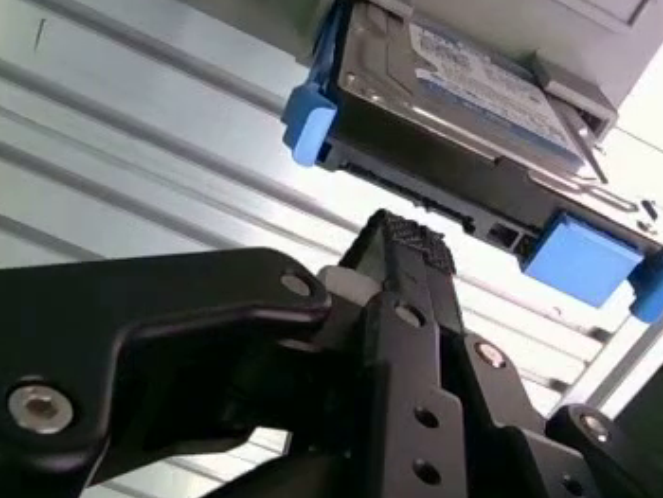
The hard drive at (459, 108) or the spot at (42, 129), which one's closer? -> hard drive at (459, 108)
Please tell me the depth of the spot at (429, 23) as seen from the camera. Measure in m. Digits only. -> 0.313
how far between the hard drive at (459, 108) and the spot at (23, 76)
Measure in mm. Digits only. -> 230
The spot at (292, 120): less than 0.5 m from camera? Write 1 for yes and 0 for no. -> 1
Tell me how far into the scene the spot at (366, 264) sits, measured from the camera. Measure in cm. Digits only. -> 15.6
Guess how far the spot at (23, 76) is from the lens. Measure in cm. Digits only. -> 35.7
